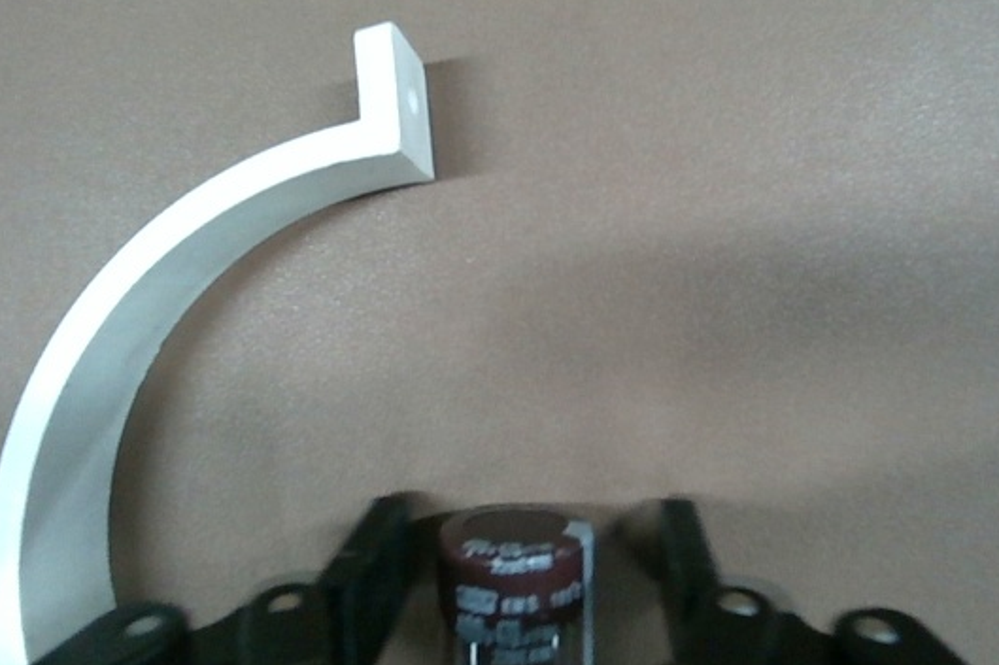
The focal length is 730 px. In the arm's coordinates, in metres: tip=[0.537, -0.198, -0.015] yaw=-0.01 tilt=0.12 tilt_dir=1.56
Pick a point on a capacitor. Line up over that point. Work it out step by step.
Capacitor: pixel (518, 605)
Going straight down, the gripper lands at: (530, 560)
Offset right in the image ≈ 0.001 m
Offset up in the image ≈ 0.004 m
Image right, in the arm's axes = (cos(yaw), sin(yaw)) = (cos(-0.01), sin(-0.01)) = (1.000, -0.010)
Image up, in the arm's axes = (-sin(yaw), cos(yaw)) = (0.010, 1.000)
Move = offset right * image right + offset up * image up = 0.001 * (1.000, -0.010) + 0.004 * (0.010, 1.000) = (0.001, 0.004) m
Goal = tip + move = (0.537, -0.198) + (0.001, 0.004) = (0.538, -0.194) m
Length of the move = sqrt(0.001^2 + 0.004^2) = 0.004 m
Lined up before the move (within 0.02 m)? 0.004 < 0.02, so yes
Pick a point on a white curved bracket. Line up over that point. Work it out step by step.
White curved bracket: pixel (48, 522)
Going straight down, the gripper lands at: (530, 560)
Offset right in the image ≈ -0.089 m
Offset up in the image ≈ 0.018 m
Image right, in the arm's axes = (cos(yaw), sin(yaw)) = (cos(-0.01), sin(-0.01)) = (1.000, -0.010)
Image up, in the arm's axes = (-sin(yaw), cos(yaw)) = (0.010, 1.000)
Move = offset right * image right + offset up * image up = -0.089 * (1.000, -0.010) + 0.018 * (0.010, 1.000) = (-0.089, 0.019) m
Goal = tip + move = (0.537, -0.198) + (-0.089, 0.019) = (0.448, -0.179) m
Length of the move = sqrt((-0.089)^2 + 0.019^2) = 0.091 m
Lined up before the move (within 0.02 m)? 0.091 >= 0.02, so no
